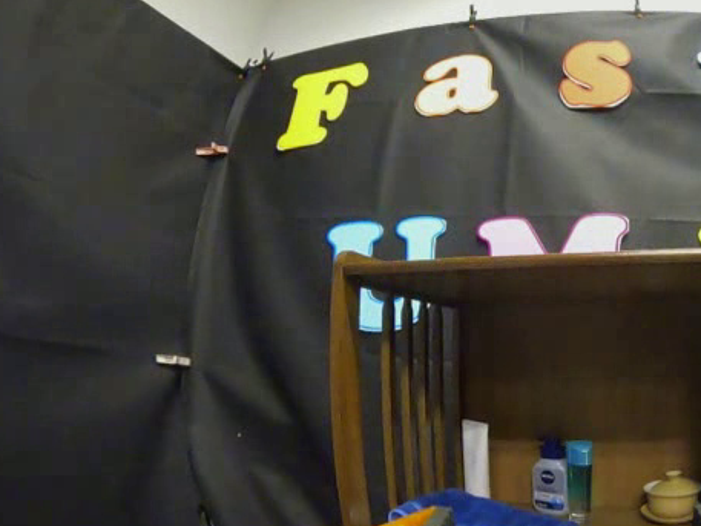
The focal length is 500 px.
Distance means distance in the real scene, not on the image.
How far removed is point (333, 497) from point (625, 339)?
95.9 centimetres

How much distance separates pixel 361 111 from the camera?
1509mm

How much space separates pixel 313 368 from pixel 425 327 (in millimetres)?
681

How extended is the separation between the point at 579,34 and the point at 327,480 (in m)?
1.632

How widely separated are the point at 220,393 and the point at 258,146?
853 millimetres

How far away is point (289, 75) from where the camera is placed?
170.0 centimetres

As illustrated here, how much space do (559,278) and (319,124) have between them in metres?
1.237

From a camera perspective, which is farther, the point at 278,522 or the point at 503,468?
the point at 278,522

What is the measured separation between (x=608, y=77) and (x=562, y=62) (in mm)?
154

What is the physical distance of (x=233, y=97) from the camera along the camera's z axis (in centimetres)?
169.0

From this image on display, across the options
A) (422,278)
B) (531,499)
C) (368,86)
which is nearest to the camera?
(422,278)

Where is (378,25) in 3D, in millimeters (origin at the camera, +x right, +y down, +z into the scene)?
(2, -1022, 1739)

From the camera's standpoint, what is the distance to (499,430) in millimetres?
712

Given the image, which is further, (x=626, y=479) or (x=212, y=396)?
(x=212, y=396)

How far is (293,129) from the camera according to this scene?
5.195 feet

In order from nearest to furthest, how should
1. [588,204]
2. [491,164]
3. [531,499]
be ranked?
1. [531,499]
2. [588,204]
3. [491,164]

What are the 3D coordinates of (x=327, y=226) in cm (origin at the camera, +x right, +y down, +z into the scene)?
(-6.8, -11.4, 139.9)

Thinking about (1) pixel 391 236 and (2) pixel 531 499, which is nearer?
(2) pixel 531 499

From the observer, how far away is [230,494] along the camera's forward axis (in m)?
1.288

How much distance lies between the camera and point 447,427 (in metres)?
0.697

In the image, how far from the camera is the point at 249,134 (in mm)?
1637

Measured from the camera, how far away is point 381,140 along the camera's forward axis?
4.699 feet

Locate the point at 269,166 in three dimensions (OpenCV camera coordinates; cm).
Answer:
(-27.8, -34.1, 156.9)
